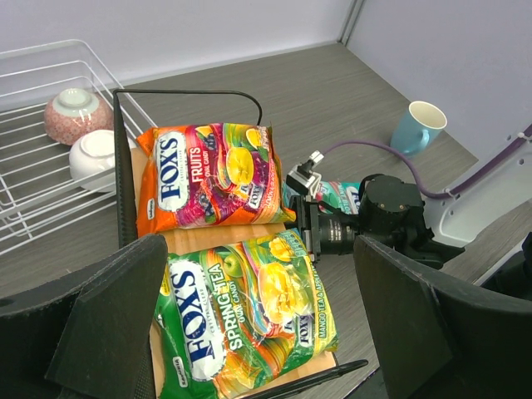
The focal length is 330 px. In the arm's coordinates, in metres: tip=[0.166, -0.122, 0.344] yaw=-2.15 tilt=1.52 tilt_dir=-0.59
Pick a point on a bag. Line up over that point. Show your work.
Bag: at (243, 311)
Going straight down, the gripper lands at: (231, 327)
Offset right in the picture ~ 0.009 m
Offset up in the picture ~ 0.013 m
Picture right, in the arm's axes = (cos(yaw), sin(yaw)) = (cos(-2.15), sin(-2.15)) = (-0.547, -0.837)
Picture up, in the arm's axes = (-sin(yaw), cos(yaw)) = (0.837, -0.547)
Move = offset right * picture right + offset up * picture up = 0.009 * (-0.547, -0.837) + 0.013 * (0.837, -0.547) = (0.006, -0.015) m
Target = tip + move = (0.166, -0.122) + (0.006, -0.015) = (0.172, -0.137) m
Length of the move = sqrt(0.006**2 + (-0.015)**2) = 0.016 m
Already lined up (within 0.02 m)? 0.016 < 0.02, so yes
